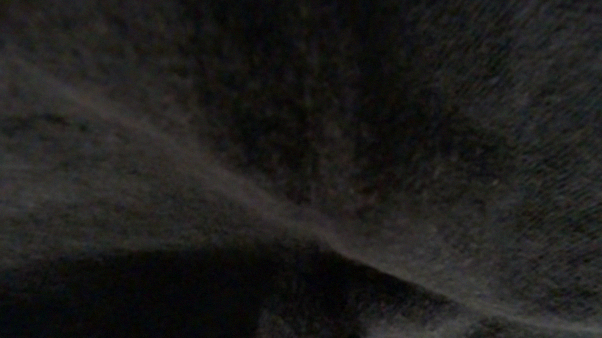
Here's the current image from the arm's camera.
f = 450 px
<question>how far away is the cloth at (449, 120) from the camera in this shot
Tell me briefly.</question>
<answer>It's about 6.1 centimetres away.</answer>
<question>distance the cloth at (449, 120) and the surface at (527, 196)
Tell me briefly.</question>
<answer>Somewhere around 1.7 centimetres.</answer>
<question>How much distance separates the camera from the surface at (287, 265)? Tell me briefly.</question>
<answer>That's 8.4 centimetres.</answer>
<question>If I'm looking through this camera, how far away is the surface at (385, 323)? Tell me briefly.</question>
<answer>I'd say 8.5 centimetres.</answer>
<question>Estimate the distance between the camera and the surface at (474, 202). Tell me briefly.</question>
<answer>6.5 centimetres from the camera.</answer>
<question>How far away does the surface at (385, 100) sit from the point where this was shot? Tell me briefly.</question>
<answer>About 6.0 centimetres.</answer>
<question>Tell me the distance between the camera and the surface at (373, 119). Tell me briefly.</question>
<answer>The camera is 6.1 centimetres from the surface at (373, 119).</answer>
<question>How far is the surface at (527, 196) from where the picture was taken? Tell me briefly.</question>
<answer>6.4 centimetres or so.</answer>
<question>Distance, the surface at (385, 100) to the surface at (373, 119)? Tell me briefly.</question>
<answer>That's roughly 0.3 centimetres.</answer>
